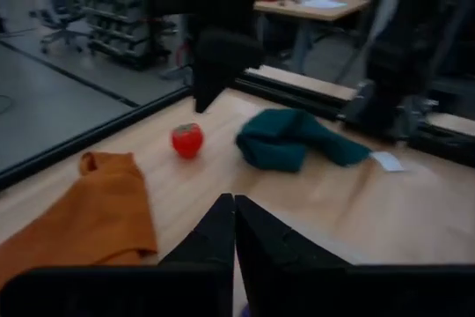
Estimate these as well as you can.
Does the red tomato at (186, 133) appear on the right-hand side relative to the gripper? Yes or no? No.
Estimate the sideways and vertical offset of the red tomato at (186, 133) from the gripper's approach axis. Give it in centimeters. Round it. Left by 5 centimeters, down by 5 centimeters.
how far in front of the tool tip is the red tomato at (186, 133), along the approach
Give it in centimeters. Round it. About 33 centimeters.
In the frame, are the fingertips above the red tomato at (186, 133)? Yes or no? No.
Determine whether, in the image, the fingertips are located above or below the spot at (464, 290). Above.
